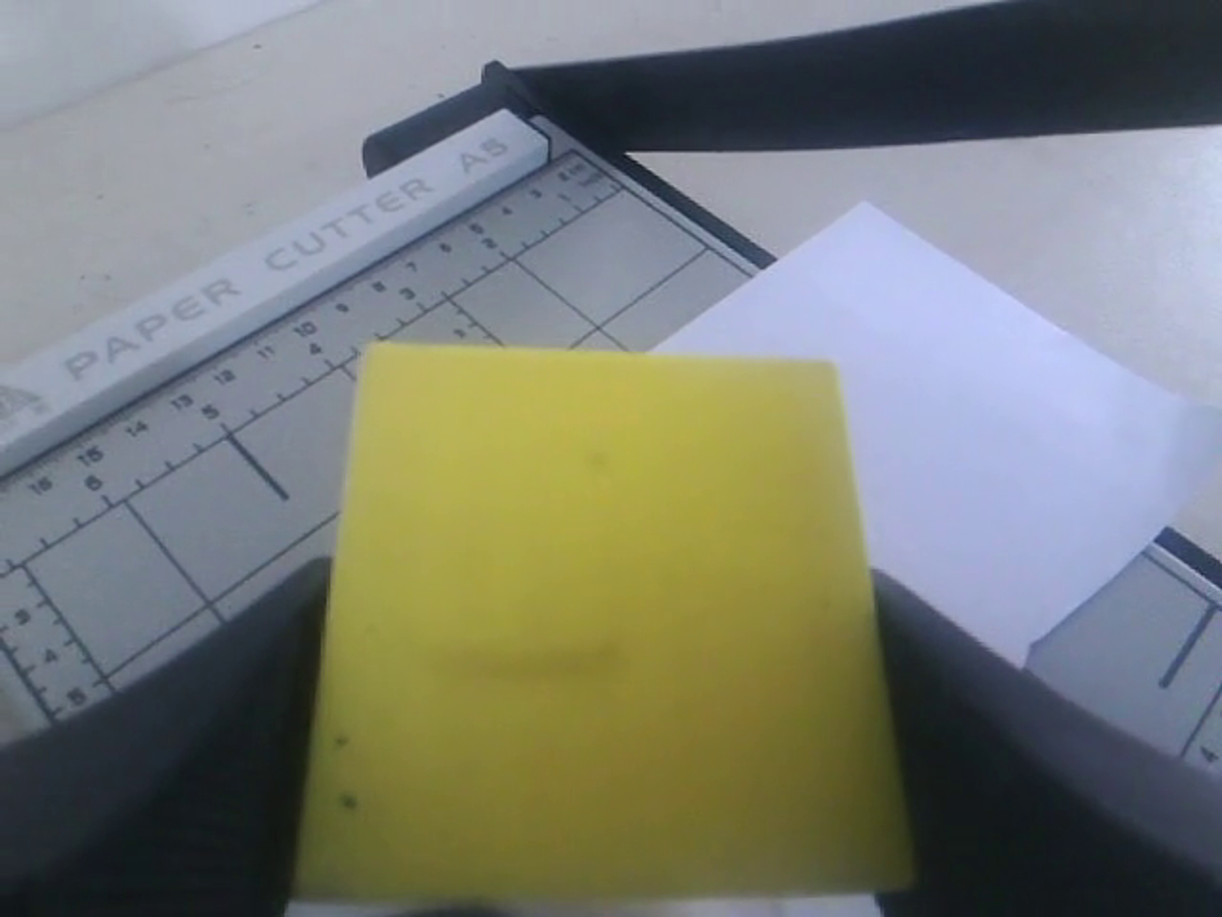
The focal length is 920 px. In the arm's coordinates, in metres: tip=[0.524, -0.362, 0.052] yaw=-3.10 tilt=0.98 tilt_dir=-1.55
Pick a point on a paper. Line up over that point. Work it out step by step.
Paper: pixel (1020, 463)
Where the gripper would land: (595, 632)
Gap right in the image: about 0.094 m
Gap up in the image: about 0.061 m
Image right, in the arm's axes = (cos(yaw), sin(yaw)) = (cos(-3.10), sin(-3.10)) = (-0.999, -0.042)
Image up, in the arm's axes = (-sin(yaw), cos(yaw)) = (0.042, -0.999)
Move = gap right * image right + gap up * image up = 0.094 * (-0.999, -0.042) + 0.061 * (0.042, -0.999) = (-0.091, -0.065) m
Target = tip + move = (0.524, -0.362) + (-0.091, -0.065) = (0.433, -0.427) m
Length of the move = sqrt((-0.091)^2 + (-0.065)^2) = 0.112 m
Lined up already (within 0.02 m)? 0.112 >= 0.02, so no
